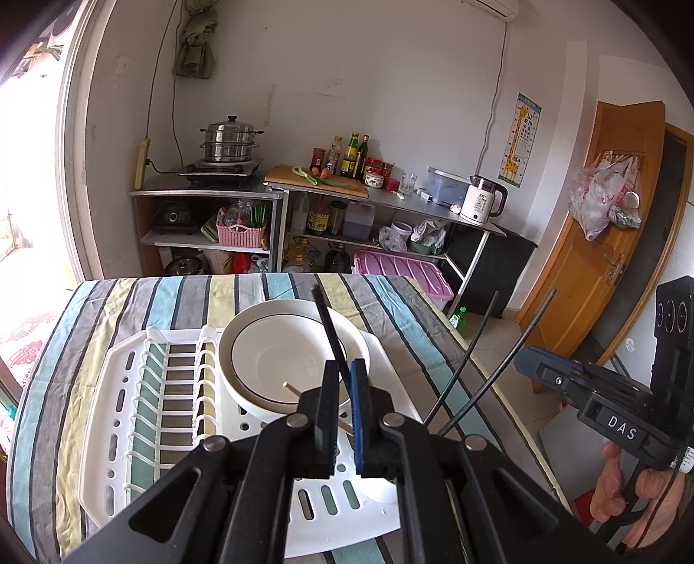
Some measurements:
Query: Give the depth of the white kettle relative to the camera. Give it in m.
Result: 1.097 m.
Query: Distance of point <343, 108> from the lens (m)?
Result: 1.177 m.
